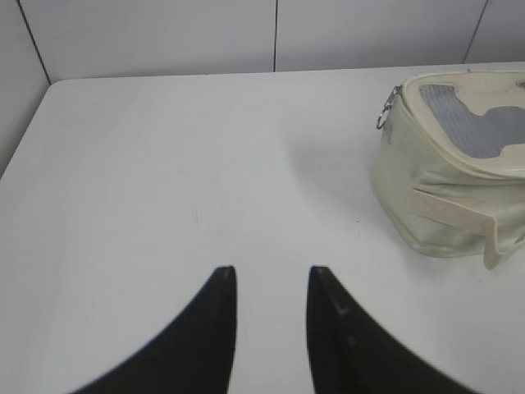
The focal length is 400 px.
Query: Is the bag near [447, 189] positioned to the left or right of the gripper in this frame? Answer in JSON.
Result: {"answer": "right"}
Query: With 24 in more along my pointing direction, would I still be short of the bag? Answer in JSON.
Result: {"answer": false}
